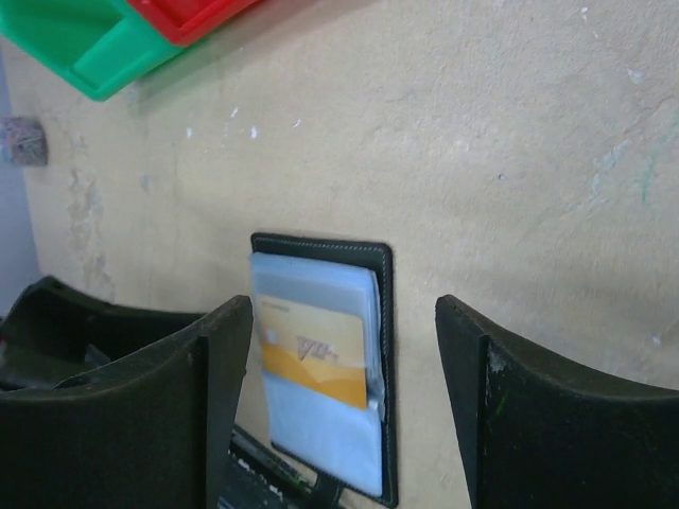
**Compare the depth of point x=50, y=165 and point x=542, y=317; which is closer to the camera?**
point x=542, y=317

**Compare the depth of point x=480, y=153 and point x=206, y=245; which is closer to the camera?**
point x=480, y=153

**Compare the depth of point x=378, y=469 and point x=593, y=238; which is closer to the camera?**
point x=593, y=238

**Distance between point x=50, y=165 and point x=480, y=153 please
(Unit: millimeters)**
514 mm

